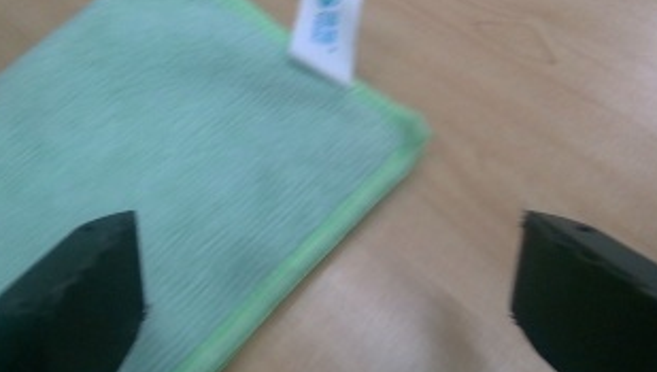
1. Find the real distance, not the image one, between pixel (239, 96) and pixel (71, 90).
About 58mm.
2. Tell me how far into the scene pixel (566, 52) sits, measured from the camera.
About 174mm.
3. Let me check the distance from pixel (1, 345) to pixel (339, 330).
About 83mm.
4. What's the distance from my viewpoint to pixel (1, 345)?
About 57mm.
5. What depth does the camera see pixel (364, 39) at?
About 175mm.
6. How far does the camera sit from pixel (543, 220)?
About 91mm.
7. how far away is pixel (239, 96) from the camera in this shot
About 155mm.
